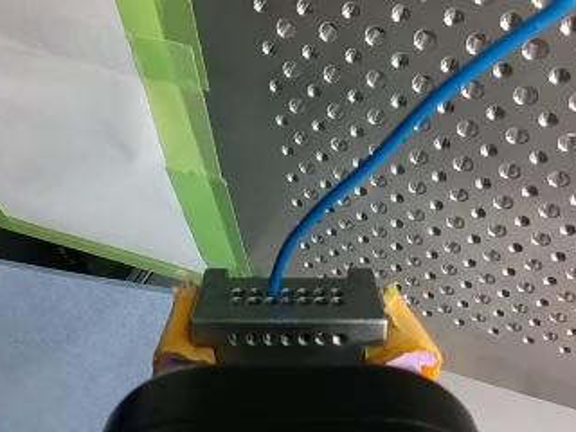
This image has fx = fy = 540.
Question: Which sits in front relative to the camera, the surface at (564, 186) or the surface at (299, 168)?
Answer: The surface at (564, 186) is closer to the camera.

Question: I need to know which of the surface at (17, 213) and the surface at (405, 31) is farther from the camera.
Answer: The surface at (17, 213) is more distant.

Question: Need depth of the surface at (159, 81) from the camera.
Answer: Approximately 30.3 cm.

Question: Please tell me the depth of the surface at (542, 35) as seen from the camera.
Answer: It's 20.4 cm away.

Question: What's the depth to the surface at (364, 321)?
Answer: Somewhere near 10.5 cm.

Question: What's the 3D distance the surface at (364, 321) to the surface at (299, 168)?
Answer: About 20.6 cm.

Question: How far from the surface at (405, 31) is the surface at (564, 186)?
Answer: roughly 10.1 cm

